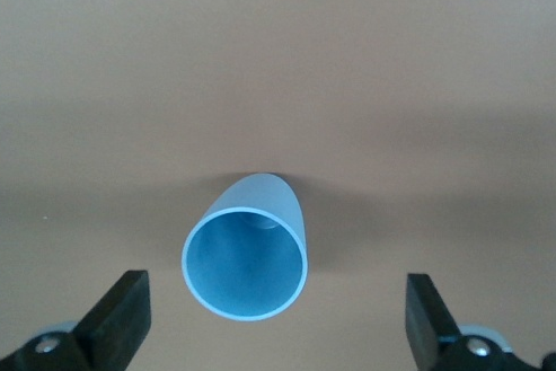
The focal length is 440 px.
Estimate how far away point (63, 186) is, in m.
0.376
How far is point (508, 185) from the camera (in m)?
0.366
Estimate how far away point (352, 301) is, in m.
0.395
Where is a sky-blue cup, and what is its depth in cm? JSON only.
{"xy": [244, 253], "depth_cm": 34.2}
